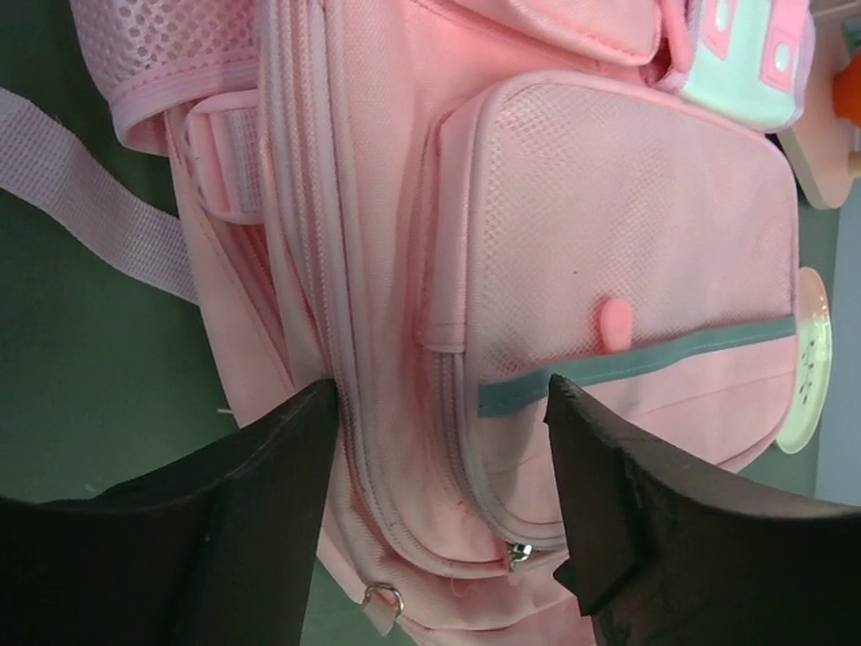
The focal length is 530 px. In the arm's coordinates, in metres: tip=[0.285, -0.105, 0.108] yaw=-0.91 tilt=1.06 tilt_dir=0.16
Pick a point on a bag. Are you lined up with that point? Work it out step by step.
Bag: pixel (447, 201)
Going straight down, the gripper lands at: (440, 391)
Gap right in the image ≈ -0.011 m
Gap up in the image ≈ 0.050 m
Image right, in the arm's axes = (cos(yaw), sin(yaw)) = (cos(-0.91), sin(-0.91)) = (0.614, -0.790)
Image up, in the arm's axes = (-sin(yaw), cos(yaw)) = (0.790, 0.614)
Move = gap right · image right + gap up · image up = -0.011 · (0.614, -0.790) + 0.050 · (0.790, 0.614) = (0.033, 0.039) m
Goal = tip + move = (0.285, -0.105) + (0.033, 0.039) = (0.318, -0.066) m
Length of the move = √(0.033² + 0.039²) = 0.051 m
Lined up (within 0.02 m)? 0.051 ≥ 0.02, so no
